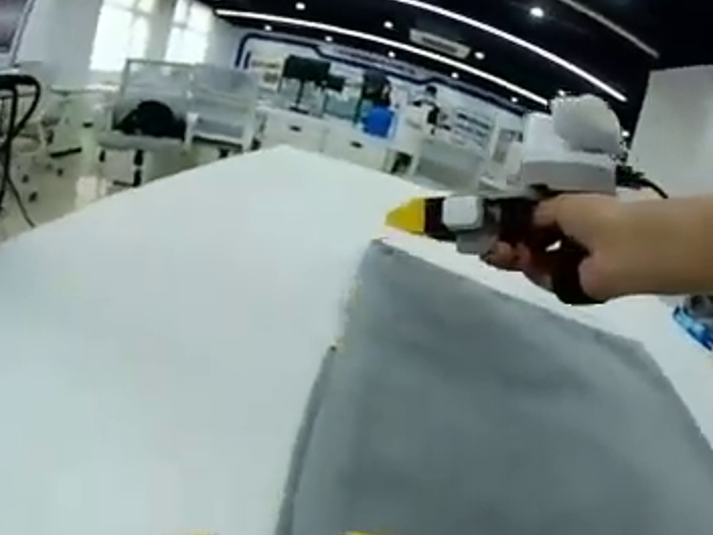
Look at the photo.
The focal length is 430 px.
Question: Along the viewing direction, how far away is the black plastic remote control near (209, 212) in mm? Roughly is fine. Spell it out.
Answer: Not found.

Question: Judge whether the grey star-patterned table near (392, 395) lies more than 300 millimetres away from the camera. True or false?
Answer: Grey star-patterned table not found.

Question: As seen in the photo, which lies farther from the camera: point (33, 246) or the grey towel near (515, 459)?
Answer: Point (33, 246).

